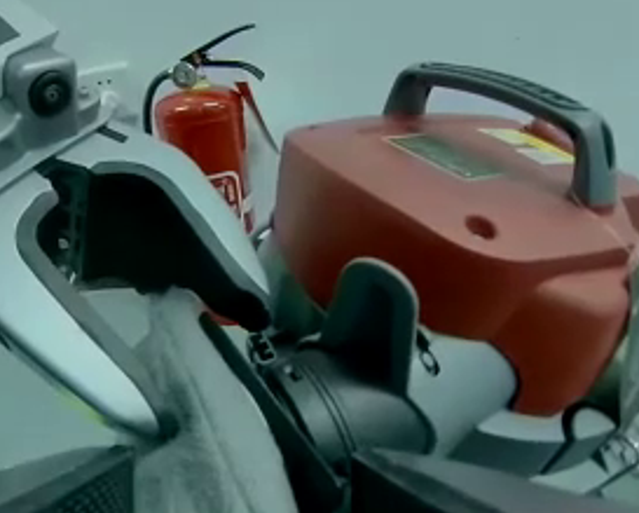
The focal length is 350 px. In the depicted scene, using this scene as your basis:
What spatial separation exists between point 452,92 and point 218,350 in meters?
0.63

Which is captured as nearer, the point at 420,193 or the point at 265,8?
the point at 420,193

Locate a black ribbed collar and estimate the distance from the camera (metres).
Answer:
[312, 401], 0.111 metres

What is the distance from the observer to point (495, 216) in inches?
5.11

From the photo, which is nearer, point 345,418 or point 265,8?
point 345,418

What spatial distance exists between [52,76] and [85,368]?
0.333 feet

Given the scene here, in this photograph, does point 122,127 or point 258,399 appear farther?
point 122,127

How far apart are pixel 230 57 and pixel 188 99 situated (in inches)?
3.23

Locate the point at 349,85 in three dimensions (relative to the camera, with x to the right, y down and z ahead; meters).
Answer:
(0.057, -0.277, 0.558)

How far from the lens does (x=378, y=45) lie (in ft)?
1.74

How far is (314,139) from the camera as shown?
184mm

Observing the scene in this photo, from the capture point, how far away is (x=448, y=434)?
12.6 cm

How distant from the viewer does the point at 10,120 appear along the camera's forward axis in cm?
8.7

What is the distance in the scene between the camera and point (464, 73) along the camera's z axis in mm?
184

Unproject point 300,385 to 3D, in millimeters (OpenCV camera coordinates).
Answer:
(-5, 44, 116)

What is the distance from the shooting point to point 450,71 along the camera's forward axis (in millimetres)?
191

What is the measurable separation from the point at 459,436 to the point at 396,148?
13.5 centimetres

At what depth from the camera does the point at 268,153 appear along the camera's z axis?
56.6 cm
